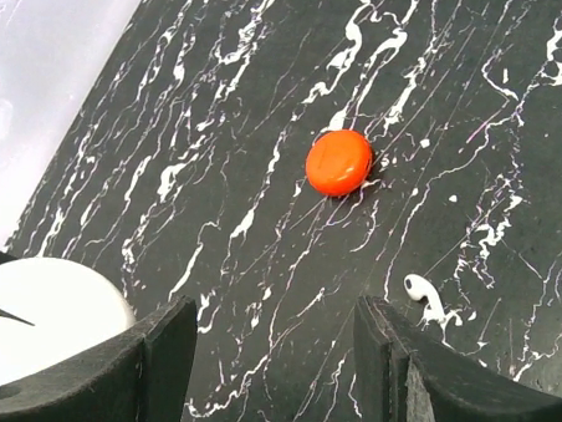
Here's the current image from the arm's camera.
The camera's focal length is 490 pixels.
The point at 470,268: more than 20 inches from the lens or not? No
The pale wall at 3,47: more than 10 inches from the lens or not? Yes
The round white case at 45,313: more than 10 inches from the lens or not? No
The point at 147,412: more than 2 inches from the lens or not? Yes
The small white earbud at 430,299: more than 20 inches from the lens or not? No
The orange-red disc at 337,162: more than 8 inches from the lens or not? Yes
